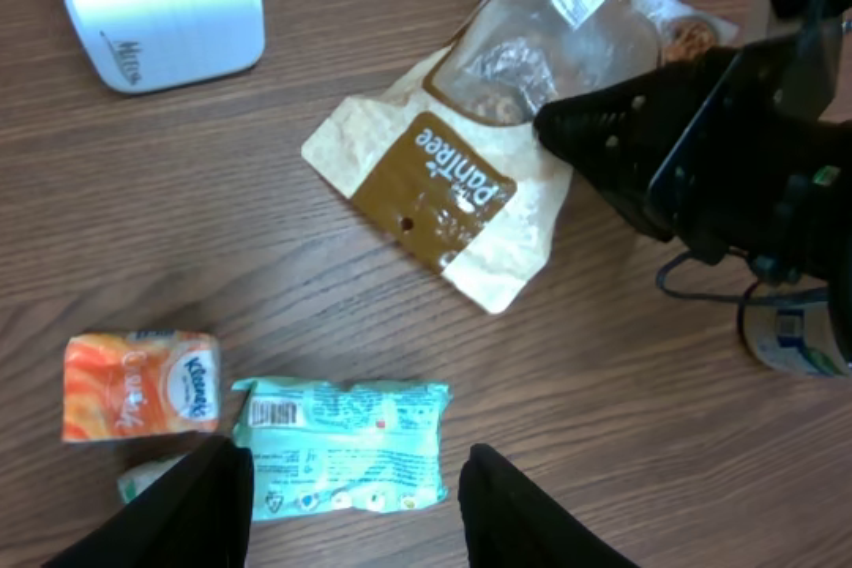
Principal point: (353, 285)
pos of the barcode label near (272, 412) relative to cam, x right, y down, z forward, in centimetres -4.3, 6.8, 27.5
